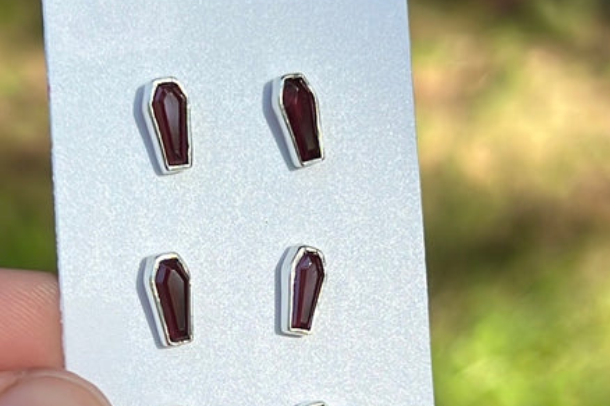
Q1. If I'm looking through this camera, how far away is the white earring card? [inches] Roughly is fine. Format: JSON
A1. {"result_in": 8}

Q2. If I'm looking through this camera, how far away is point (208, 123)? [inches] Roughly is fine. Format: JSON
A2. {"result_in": 8}

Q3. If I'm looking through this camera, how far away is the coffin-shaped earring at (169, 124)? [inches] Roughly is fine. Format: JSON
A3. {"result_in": 8}

